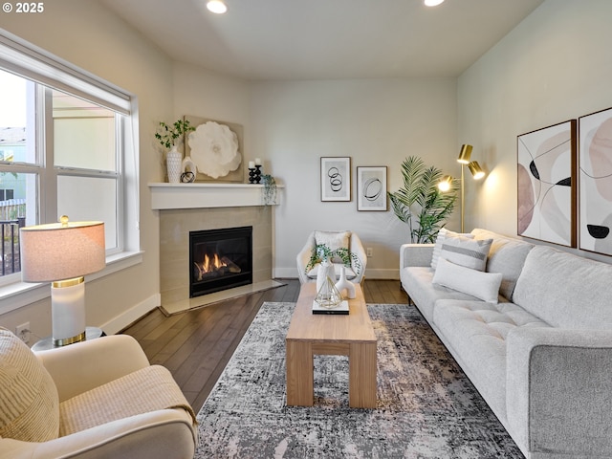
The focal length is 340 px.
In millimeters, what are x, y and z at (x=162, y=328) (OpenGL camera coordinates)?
(-1318, -906, -3072)

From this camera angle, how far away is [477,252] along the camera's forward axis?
2709 millimetres

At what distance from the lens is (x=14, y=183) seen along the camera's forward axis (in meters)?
2.08

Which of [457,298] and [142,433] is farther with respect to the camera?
[457,298]

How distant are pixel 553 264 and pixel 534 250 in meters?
0.29

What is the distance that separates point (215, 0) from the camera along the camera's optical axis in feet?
8.71

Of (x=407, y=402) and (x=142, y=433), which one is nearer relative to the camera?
(x=142, y=433)

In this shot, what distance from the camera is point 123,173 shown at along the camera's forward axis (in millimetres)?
3236

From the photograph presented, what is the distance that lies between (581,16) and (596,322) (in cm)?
207

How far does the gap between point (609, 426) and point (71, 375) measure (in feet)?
6.86

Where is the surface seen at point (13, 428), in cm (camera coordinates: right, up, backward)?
(-79, -54, -91)

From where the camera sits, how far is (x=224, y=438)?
164cm

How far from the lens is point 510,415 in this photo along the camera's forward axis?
1.38 meters

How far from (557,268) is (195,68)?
413 cm

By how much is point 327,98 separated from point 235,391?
12.8 ft

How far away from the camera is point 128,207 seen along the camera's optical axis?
128 inches

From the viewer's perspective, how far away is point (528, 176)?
2918mm

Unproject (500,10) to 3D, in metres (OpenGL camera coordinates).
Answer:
(1.65, 1.85, -2.85)

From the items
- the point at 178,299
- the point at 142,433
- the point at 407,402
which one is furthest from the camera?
the point at 178,299

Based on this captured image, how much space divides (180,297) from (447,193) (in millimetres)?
3591

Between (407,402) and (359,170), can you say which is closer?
(407,402)

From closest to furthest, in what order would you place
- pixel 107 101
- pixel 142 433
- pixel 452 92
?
pixel 142 433, pixel 107 101, pixel 452 92

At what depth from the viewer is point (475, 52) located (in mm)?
3699
